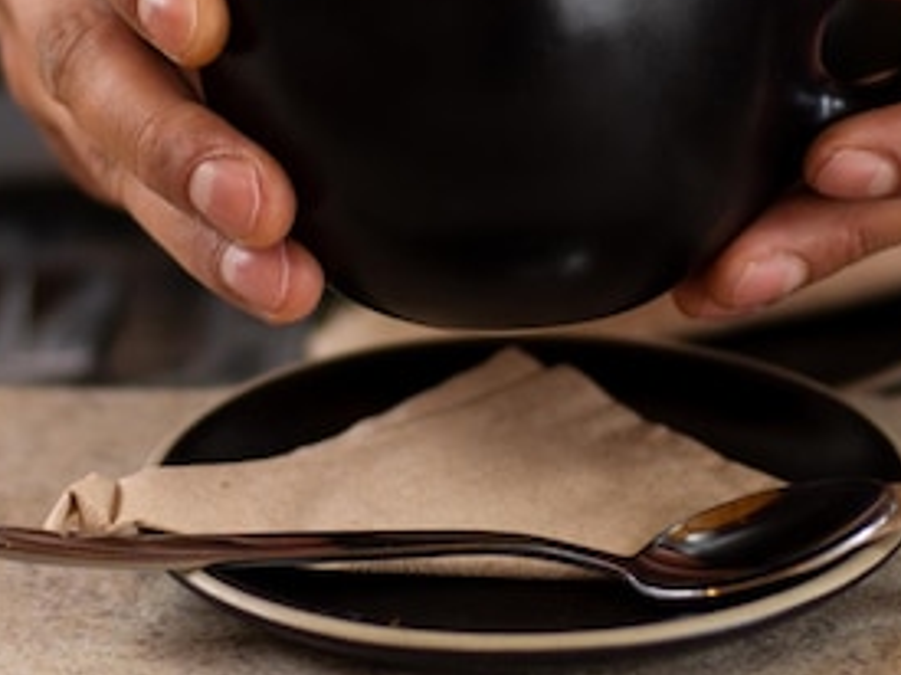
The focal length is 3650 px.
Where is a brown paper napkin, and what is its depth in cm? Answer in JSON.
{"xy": [443, 473], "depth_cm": 61.4}
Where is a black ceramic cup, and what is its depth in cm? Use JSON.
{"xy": [561, 54], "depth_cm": 56.3}
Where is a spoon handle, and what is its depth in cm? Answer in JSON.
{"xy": [283, 545], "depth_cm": 58.3}
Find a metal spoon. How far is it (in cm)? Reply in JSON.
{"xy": [663, 568], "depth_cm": 57.7}
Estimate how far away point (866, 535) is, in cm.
58.2
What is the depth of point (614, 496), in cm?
60.4
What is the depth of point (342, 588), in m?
0.58
